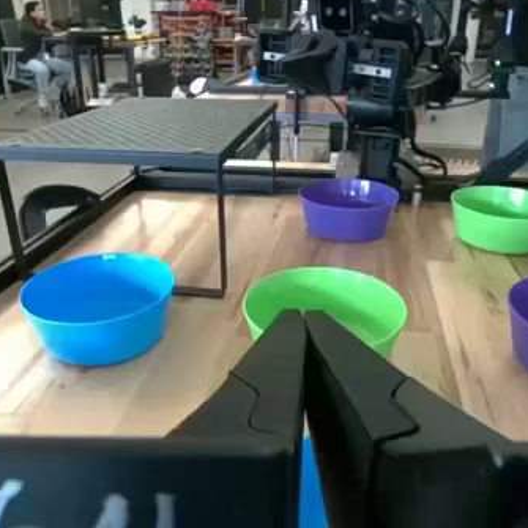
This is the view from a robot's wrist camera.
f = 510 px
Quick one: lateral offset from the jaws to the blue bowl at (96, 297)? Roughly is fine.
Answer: 0.16m to the left, more or less.
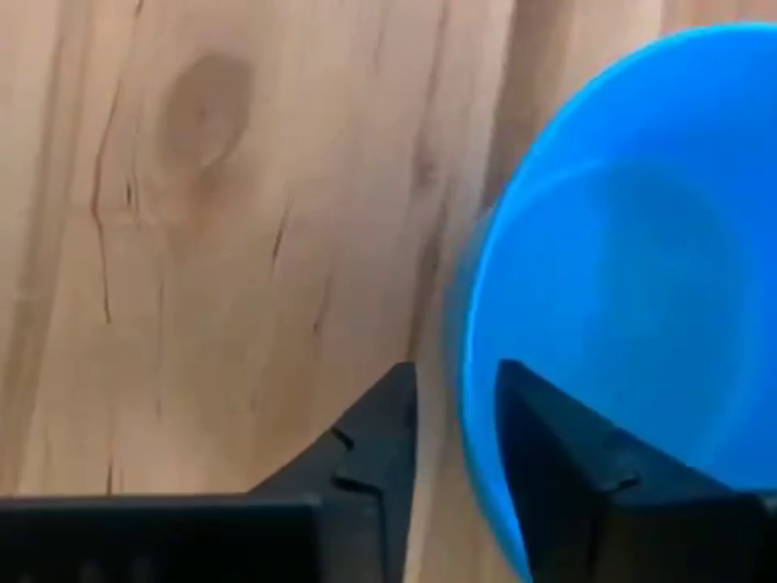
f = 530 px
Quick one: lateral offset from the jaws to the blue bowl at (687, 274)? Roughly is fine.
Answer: 0.06m to the right, more or less.
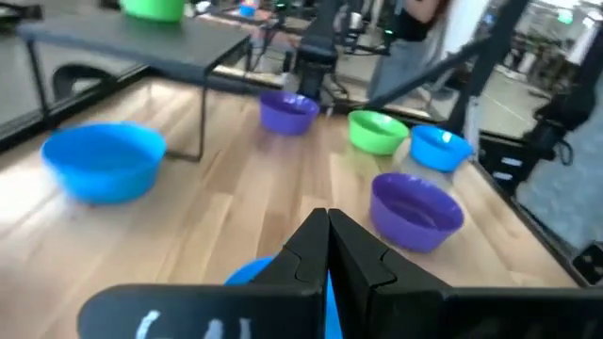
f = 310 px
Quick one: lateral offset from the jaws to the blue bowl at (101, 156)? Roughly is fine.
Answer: 0.27m to the left, more or less.
